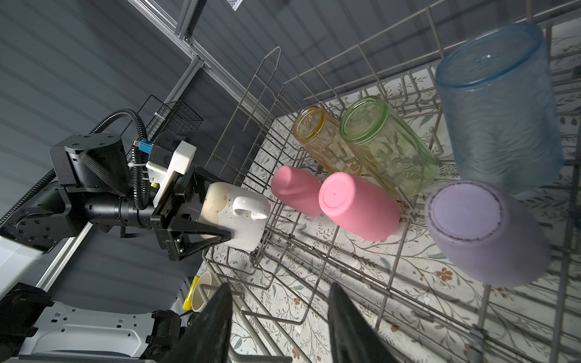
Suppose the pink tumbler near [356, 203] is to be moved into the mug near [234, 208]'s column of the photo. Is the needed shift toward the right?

No

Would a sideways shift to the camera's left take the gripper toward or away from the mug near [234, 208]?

Toward

